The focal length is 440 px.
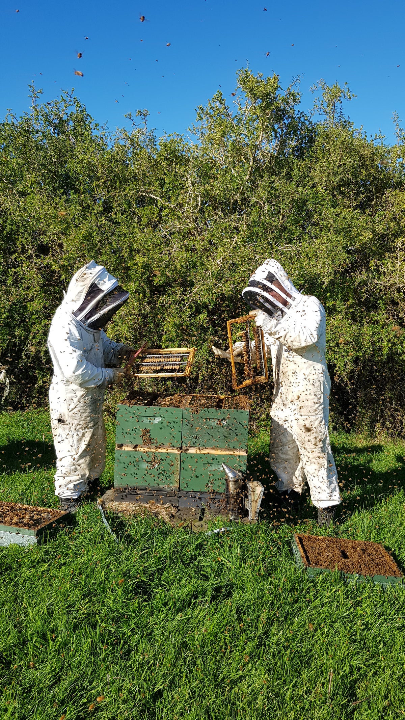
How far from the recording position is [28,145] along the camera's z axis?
850 cm

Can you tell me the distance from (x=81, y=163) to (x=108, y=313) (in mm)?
4704

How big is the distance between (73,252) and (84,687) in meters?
6.04

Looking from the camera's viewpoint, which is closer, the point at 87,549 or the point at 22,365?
the point at 87,549

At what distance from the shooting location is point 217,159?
730 cm

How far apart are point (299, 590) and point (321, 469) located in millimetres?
1138

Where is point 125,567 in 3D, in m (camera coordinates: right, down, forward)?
(-0.55, 1.47, 3.10)

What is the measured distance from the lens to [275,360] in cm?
437

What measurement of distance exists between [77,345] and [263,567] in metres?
2.39

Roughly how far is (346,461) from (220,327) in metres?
2.76

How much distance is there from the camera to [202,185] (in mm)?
7117

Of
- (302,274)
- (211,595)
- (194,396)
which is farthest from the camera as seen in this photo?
(302,274)

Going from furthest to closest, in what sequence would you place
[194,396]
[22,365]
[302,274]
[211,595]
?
[22,365] > [302,274] > [194,396] > [211,595]

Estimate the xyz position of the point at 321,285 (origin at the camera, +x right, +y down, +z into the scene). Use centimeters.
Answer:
(185, -117, 683)

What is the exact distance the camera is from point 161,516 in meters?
3.80

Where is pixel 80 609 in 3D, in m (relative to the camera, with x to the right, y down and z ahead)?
(-0.77, 1.57, 2.76)

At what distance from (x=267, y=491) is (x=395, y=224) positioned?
5045 millimetres

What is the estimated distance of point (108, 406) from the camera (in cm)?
744

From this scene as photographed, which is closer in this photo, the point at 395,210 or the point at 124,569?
the point at 124,569

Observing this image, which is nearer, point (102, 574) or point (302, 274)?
point (102, 574)

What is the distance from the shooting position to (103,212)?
783 cm

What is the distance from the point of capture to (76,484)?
158 inches

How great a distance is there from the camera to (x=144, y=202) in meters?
7.89
